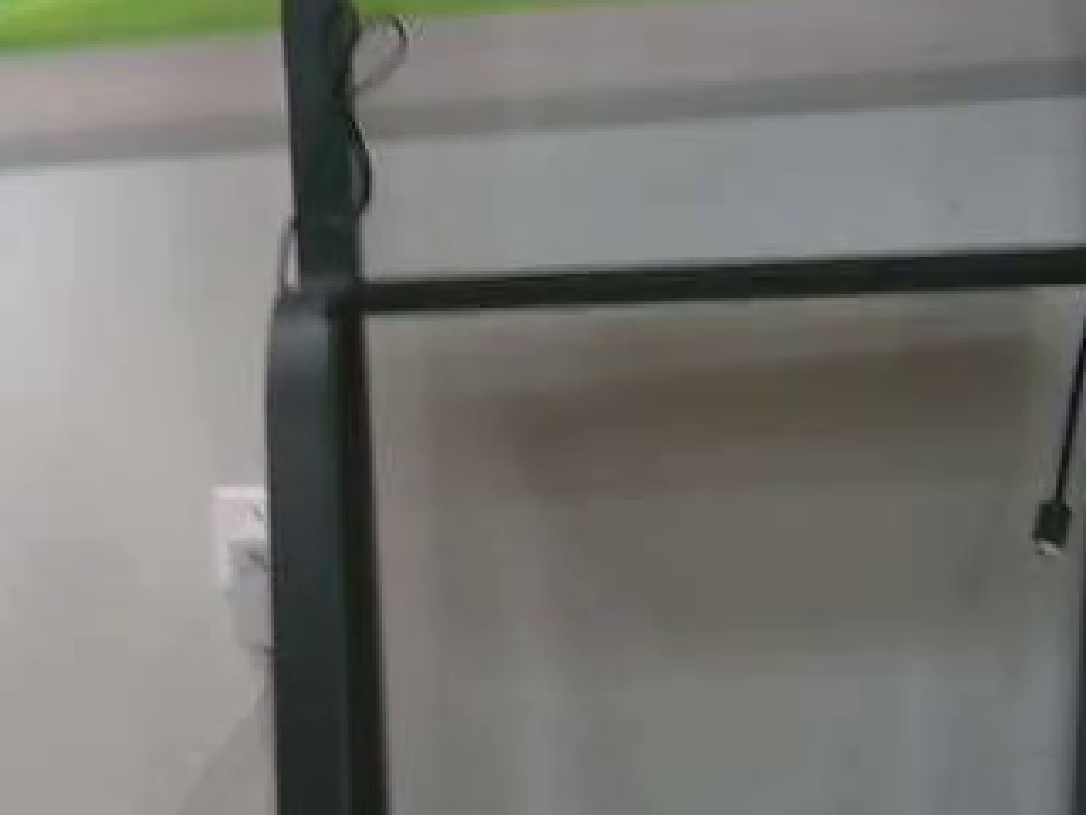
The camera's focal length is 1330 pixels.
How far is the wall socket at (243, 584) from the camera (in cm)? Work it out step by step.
Actual span ≈ 12.9 cm
Opposite edges: (237, 484), (248, 646)
Span in the image = √((248 - 237)² + (646 - 484)²) = 162 px
Depth = focal length · actual span / span in the image = 1330 · 12.9 / 162 = 105.9 cm
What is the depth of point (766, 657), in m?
1.02
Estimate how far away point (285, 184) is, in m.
1.00
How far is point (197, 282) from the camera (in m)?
1.03
